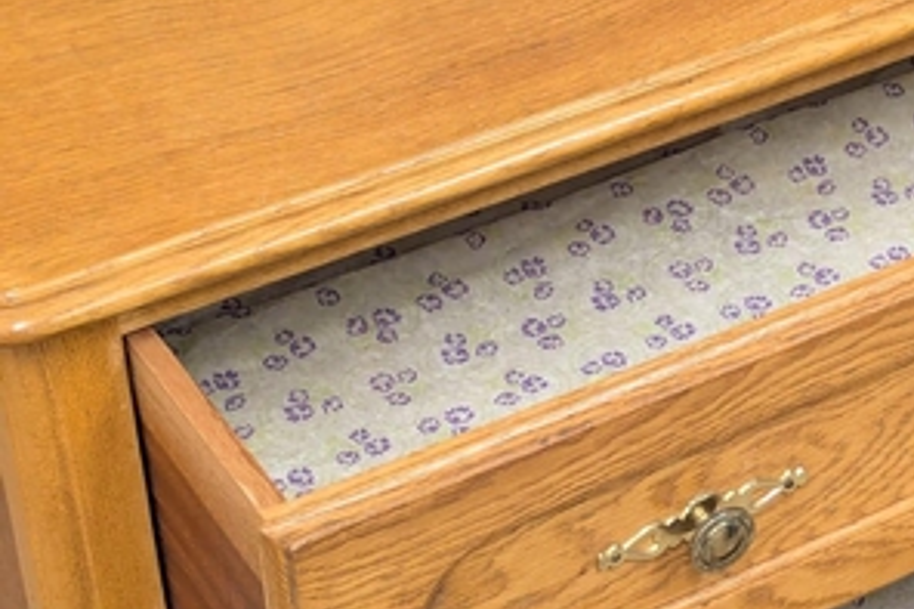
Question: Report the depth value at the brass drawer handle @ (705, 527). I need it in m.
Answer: The brass drawer handle @ (705, 527) sits about 1.94 m away.

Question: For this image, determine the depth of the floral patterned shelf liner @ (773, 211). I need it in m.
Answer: The depth is 2.15 m.

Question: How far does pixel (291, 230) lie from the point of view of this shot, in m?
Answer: The camera is 1.88 m from pixel (291, 230).

